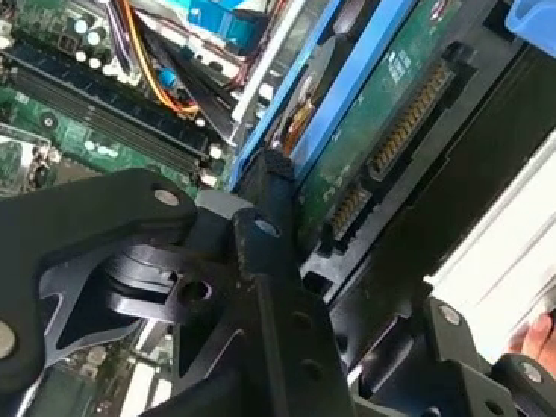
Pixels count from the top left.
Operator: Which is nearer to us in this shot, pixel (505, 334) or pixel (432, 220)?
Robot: pixel (432, 220)
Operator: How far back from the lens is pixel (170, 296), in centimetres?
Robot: approximately 10.9 cm
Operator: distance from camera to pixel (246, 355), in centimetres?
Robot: approximately 8.5 cm
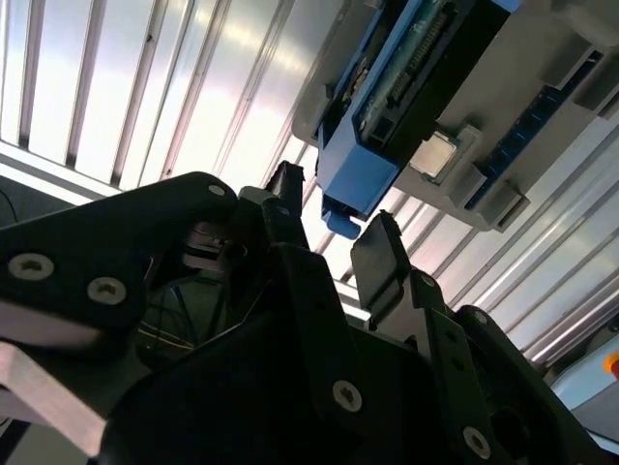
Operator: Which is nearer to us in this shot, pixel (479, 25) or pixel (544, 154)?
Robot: pixel (479, 25)
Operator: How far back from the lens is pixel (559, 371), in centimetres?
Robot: approximately 42.9 cm
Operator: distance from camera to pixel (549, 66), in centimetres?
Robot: approximately 27.7 cm
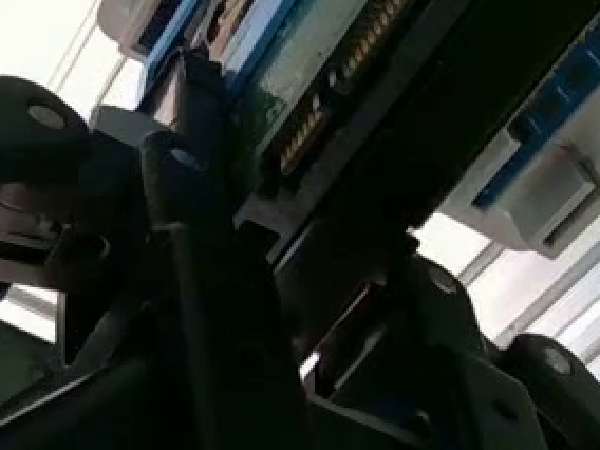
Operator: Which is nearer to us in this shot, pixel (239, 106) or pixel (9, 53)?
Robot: pixel (239, 106)
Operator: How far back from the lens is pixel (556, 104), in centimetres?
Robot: approximately 31.2 cm
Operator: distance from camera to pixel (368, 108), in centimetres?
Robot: approximately 11.6 cm
